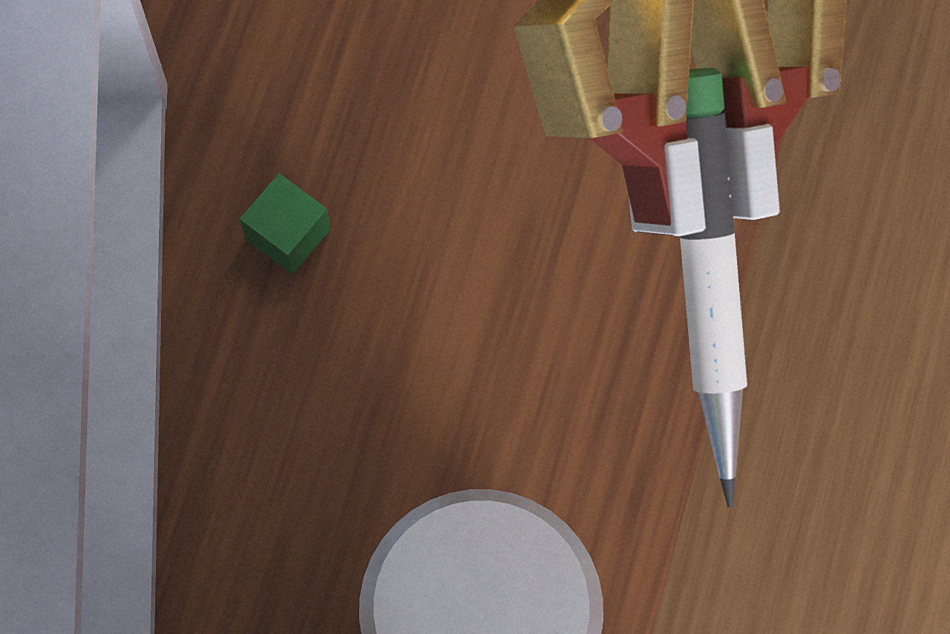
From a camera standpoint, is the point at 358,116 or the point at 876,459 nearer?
the point at 358,116

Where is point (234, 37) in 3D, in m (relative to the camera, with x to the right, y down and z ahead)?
(-0.086, -0.100, 0.729)

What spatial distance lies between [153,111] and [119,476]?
13.0cm

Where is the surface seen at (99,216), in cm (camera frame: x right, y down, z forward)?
(-12.8, -3.4, 69.8)

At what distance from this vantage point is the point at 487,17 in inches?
28.83

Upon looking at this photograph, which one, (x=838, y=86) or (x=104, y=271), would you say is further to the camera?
(x=104, y=271)

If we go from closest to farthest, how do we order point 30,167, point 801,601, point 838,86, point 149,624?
point 838,86
point 30,167
point 149,624
point 801,601

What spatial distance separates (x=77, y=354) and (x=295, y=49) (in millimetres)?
217

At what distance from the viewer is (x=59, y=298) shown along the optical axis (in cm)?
54.7

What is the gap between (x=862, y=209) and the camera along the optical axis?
61.08 inches

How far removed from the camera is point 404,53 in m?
0.728

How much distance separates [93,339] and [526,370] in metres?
0.146

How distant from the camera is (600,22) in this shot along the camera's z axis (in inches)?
28.83

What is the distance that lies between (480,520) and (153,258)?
0.633ft

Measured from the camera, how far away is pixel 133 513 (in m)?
0.668

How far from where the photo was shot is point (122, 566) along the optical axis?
663 millimetres

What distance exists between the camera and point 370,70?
72.6 cm
